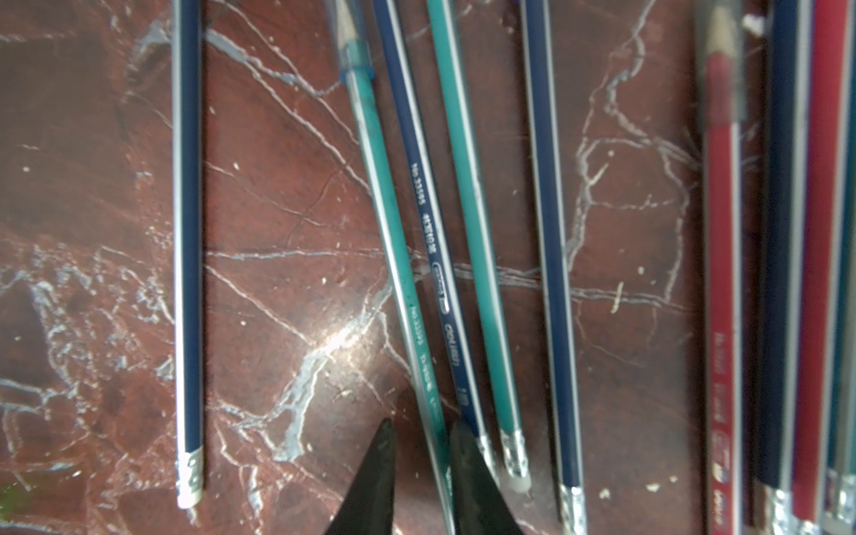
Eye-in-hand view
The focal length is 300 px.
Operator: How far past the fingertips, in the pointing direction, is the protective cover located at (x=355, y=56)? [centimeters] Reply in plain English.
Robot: Along where the gripper points, the separation between its tips and the protective cover located at (x=355, y=56) is 3.9 cm.
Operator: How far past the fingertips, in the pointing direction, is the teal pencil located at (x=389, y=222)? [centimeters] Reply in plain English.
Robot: Along where the gripper points, the separation between its tips and the teal pencil located at (x=389, y=222) is 2.5 cm.
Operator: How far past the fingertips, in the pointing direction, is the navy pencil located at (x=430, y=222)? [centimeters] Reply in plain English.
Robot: Along where the gripper points, the separation between its tips and the navy pencil located at (x=430, y=222) is 2.3 cm.
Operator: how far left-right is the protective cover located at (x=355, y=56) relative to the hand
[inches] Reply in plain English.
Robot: The off-center distance of the protective cover located at (x=355, y=56) from the gripper centerline is 0.8 in left.
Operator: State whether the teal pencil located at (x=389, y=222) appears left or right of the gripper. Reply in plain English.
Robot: The side of the gripper that the teal pencil located at (x=389, y=222) is on is the left.
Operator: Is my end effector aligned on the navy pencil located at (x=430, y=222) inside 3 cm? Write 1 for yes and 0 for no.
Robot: 0
